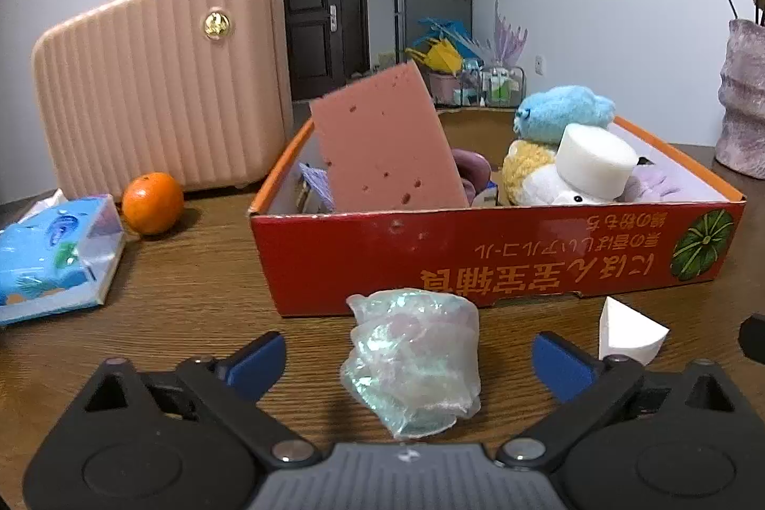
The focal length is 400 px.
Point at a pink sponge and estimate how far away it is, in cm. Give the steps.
Position in the image: (386, 143)
Endpoints: (327, 165), (444, 132)
Size in pixels = √((444 - 327)² + (165 - 132)²) = 122 px
True size ≈ 6.8 cm
Depth = focal length × true size / size in pixels = 400 × 6.8 / 122 = 22.3 cm
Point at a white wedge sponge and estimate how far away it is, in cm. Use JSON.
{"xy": [627, 331], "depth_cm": 18.4}
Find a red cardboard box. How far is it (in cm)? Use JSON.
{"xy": [492, 254], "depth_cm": 21.0}
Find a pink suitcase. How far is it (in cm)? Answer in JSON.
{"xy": [158, 85], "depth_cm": 31.3}
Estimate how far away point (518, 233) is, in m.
0.204
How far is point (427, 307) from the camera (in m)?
0.148
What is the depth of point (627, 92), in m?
1.067
